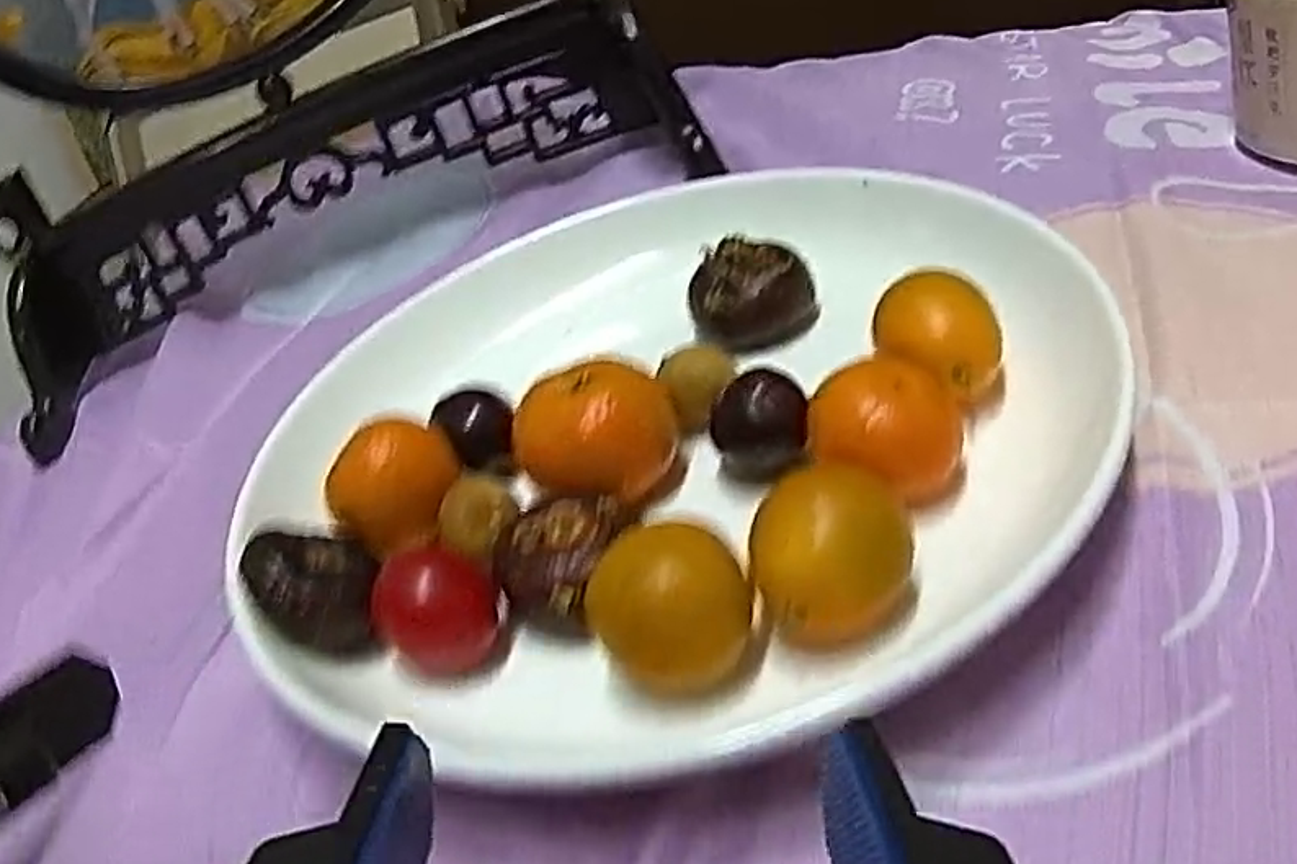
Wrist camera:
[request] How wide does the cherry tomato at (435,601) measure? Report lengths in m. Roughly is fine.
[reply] About 0.03 m.
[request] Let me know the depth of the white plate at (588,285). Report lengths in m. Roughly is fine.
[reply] About 0.37 m.
